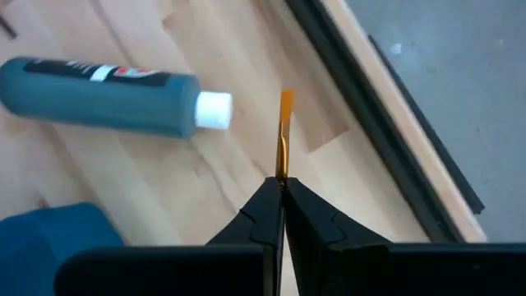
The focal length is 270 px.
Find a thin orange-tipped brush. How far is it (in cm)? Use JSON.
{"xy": [282, 163], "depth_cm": 10.8}
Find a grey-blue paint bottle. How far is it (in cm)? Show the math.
Pixel: (108, 95)
Edges: (111, 127), (119, 66)
Size in the image = sqrt((119 - 111)**2 + (127 - 66)**2) = 62 px
Actual size ~ 4.5 cm
Distance = focal length * actual size / size in the image = 270 * 4.5 / 62 = 19.6 cm
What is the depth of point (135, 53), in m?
0.231
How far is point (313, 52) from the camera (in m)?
0.224
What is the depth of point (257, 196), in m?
0.086
